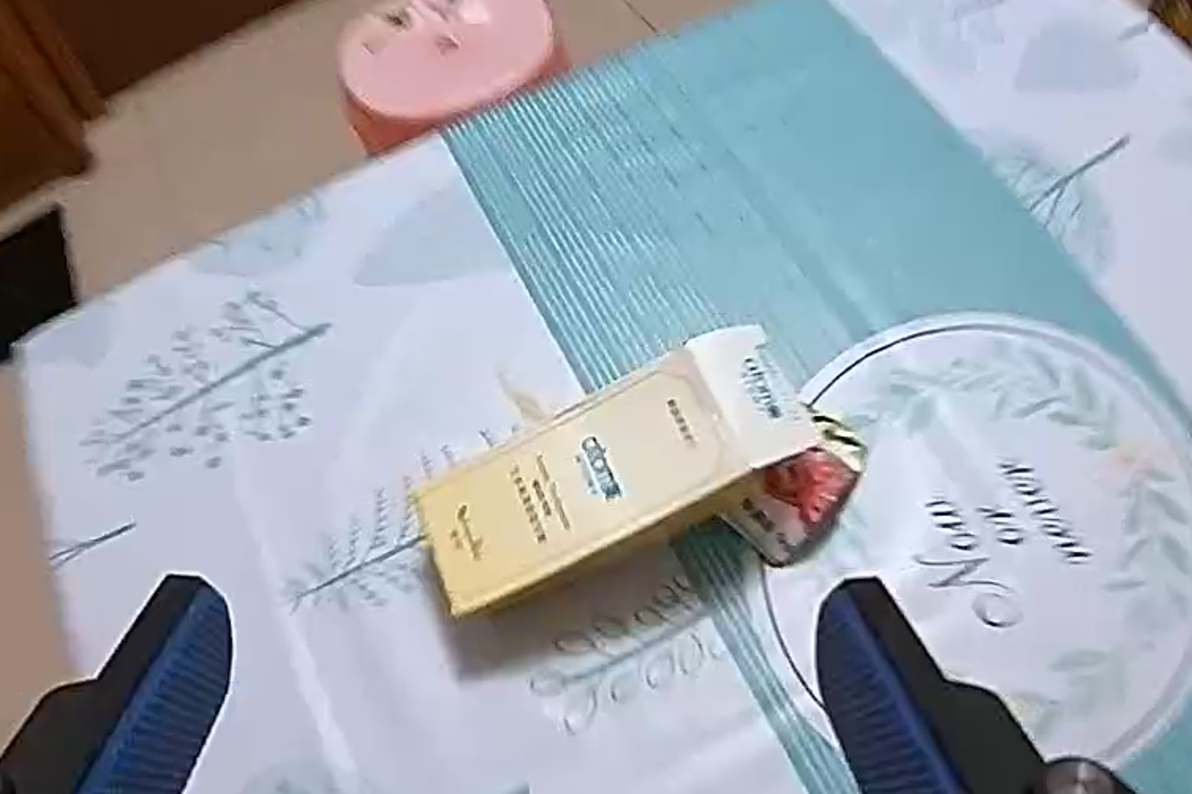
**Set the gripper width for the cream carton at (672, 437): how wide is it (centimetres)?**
5.9 cm

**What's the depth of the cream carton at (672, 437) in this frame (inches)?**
14.1 in

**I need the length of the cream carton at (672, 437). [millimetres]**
153 mm

